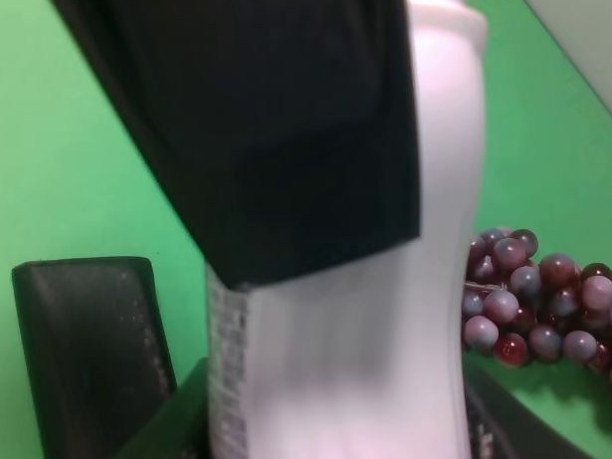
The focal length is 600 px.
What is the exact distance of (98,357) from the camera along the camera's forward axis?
30.7 cm

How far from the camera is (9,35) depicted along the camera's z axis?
1.302 feet

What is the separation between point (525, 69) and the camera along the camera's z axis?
46.9cm

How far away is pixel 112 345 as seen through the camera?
31.1 centimetres

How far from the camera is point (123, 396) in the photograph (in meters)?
0.303

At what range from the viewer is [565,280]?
340mm

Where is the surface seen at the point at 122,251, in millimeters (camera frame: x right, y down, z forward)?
(-108, 13, 362)

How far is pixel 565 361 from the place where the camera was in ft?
1.262

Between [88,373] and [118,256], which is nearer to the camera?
[88,373]

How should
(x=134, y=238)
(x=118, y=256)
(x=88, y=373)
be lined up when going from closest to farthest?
(x=88, y=373), (x=118, y=256), (x=134, y=238)

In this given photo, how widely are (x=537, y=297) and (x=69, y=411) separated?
255 millimetres

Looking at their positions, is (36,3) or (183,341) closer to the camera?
(183,341)

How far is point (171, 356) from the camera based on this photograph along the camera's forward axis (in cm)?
34.6

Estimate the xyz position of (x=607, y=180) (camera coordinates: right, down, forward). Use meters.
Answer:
(0.220, -0.036, 0.445)

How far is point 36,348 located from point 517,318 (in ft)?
0.845

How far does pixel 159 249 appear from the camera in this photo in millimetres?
367

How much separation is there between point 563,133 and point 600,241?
0.280ft

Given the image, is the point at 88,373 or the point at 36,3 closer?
the point at 88,373

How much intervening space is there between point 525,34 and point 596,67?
0.059 m

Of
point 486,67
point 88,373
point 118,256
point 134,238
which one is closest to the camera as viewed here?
point 88,373

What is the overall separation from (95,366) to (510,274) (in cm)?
23.2

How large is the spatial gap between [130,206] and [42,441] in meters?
0.140

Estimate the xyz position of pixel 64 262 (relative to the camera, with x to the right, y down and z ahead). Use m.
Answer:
(-0.127, 0.017, 0.322)
